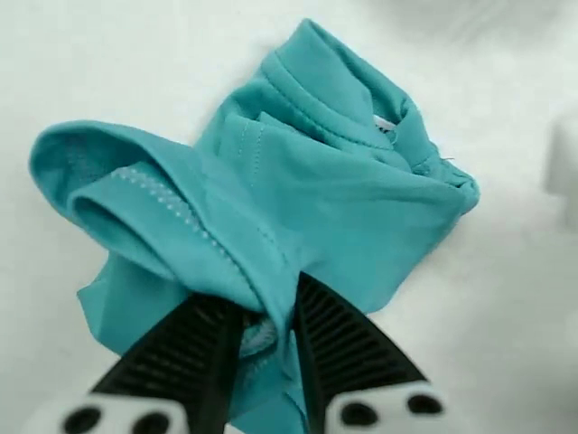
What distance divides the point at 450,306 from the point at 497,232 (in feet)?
0.14

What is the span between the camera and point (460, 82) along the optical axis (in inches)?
7.26

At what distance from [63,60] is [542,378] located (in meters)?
0.28

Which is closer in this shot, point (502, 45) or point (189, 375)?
point (189, 375)

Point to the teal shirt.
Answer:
(343,199)

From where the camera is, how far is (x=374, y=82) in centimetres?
17.8

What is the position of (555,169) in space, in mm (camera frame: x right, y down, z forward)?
(122, -22, 187)

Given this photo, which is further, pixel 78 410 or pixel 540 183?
pixel 540 183

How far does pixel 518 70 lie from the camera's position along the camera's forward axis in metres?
0.18

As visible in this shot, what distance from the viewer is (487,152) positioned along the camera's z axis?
18.8 cm

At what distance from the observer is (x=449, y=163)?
18.9 centimetres

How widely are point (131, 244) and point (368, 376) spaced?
0.232 ft

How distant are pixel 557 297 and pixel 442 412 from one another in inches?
6.29

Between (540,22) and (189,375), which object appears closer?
(189,375)

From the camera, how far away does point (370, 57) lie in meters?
0.19

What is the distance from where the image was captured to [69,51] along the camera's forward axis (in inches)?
7.83

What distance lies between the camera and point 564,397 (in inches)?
8.06

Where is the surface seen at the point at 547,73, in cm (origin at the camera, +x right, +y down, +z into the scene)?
(11.4, -6.3, 18.0)
